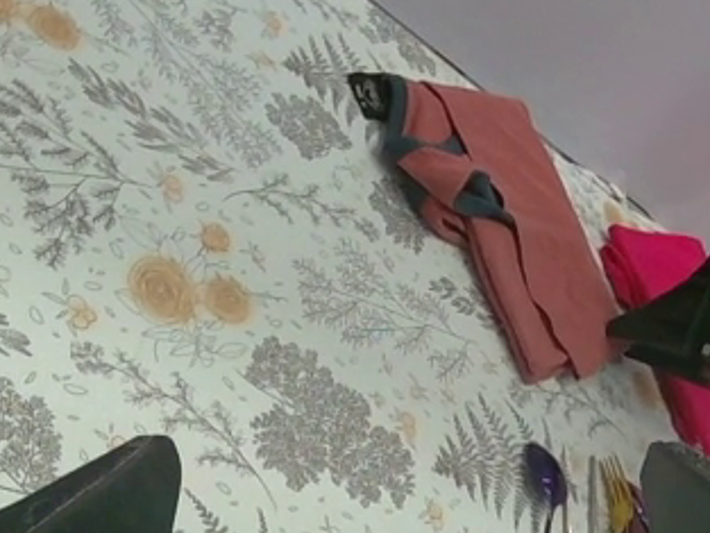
how about pixel <634, 420>, is it farther than 200 cm from the camera
True or false?
False.
Nearer to camera: pixel <280, 146>, or pixel <246, 441>?
Should be pixel <246, 441>.
What's the depth of pixel <543, 100> in this frame?
Approximately 88.8 cm.
How much distance separates the camera from pixel <577, 320>?
Around 72.2 cm.
Find the distance between pixel <246, 441> and pixel <552, 137>.
57.5 cm or so.
Tell me which of pixel <552, 137> and pixel <207, 479> is more distant from the lens.
Pixel <552, 137> is farther.
